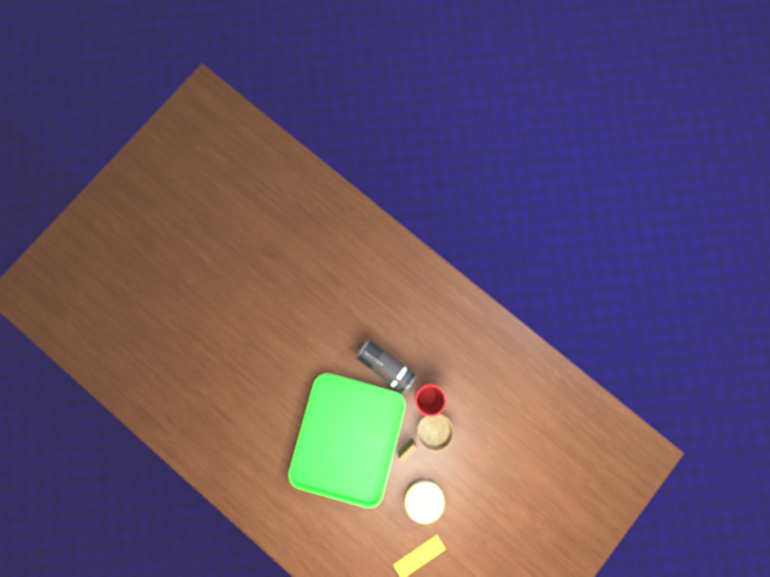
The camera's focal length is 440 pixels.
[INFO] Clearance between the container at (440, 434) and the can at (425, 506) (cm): 7 centimetres
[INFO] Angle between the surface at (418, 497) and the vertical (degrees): 90°
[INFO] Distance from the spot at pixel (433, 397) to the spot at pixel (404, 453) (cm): 14 centimetres
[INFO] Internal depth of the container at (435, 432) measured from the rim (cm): 3 centimetres
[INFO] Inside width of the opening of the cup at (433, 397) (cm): 6 centimetres
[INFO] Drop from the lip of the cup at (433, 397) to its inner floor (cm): 9 centimetres
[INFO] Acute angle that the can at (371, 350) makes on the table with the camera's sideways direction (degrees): 37°
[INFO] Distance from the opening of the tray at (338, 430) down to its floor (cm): 2 centimetres
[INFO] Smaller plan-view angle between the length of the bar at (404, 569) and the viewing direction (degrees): 57°
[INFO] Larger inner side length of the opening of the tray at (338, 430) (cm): 24 centimetres
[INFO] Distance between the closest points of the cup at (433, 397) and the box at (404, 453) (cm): 7 centimetres
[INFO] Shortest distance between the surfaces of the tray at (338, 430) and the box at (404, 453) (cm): 1 centimetre
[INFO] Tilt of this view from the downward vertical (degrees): 6°
